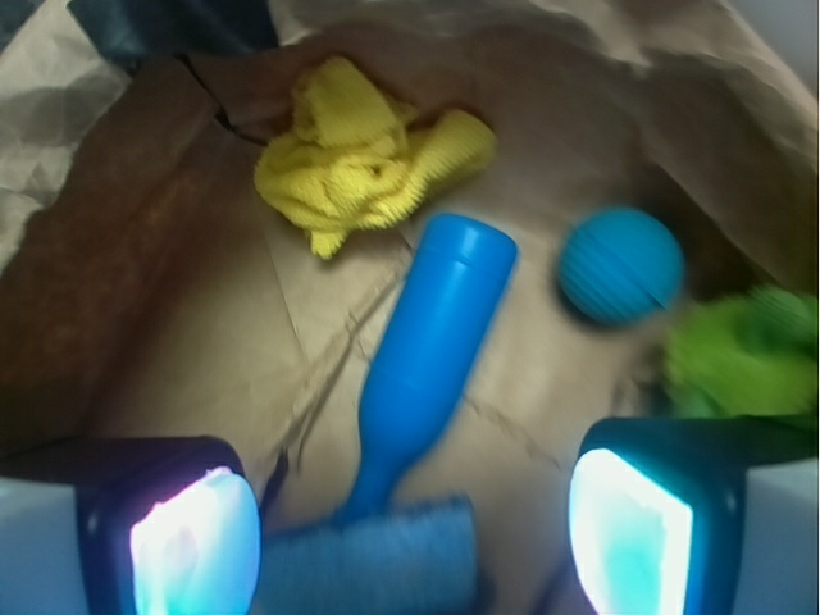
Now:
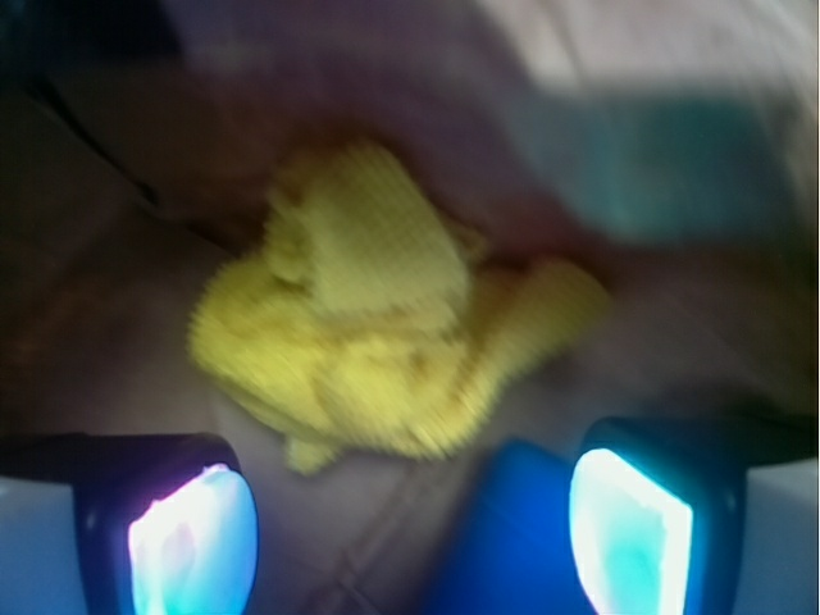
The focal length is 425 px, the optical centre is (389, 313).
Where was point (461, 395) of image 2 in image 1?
[403, 187]
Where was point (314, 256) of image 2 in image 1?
[315, 114]
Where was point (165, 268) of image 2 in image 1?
[234, 161]
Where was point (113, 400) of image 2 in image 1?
[211, 239]
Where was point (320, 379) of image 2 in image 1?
[325, 182]
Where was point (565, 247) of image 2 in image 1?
[456, 102]
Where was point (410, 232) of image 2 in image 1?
[362, 96]
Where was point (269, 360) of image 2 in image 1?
[298, 179]
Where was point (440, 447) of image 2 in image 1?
[394, 215]
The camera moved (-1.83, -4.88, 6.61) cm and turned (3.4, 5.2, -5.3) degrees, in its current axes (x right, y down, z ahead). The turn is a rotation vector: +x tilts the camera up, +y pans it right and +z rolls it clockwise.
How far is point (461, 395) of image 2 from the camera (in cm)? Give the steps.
Same point in image 1: (403, 187)
Lens distortion: small
With the camera's turn undone = (403, 187) rotated by (-3.4, -5.2, 5.3) degrees = (375, 214)
Parallax in y = 214 - 395 = -181 px
Pixels from centre = 214 - 313 = -99 px
Depth = (focal length * move down - pixels from centre * move ahead) / parallax = (425 * (-4.88) - (-99) * 6.61) / (-181) = (-2074 - (-654.39)) / (-181) = -1419.61 / (-181) = 7.8 cm
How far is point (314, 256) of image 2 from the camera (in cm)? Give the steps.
Same point in image 1: (315, 114)
Lens distortion: small
With the camera's turn undone = (315, 114) rotated by (-3.4, -5.2, 5.3) degrees = (295, 133)
Parallax in y = 133 - 256 = -123 px
Pixels from centre = 133 - 313 = -180 px
Depth = (focal length * move down - pixels from centre * move ahead) / parallax = (425 * (-4.88) - (-180) * 6.61) / (-123) = (-2074 - (-1189.8)) / (-123) = -884.2 / (-123) = 7.2 cm
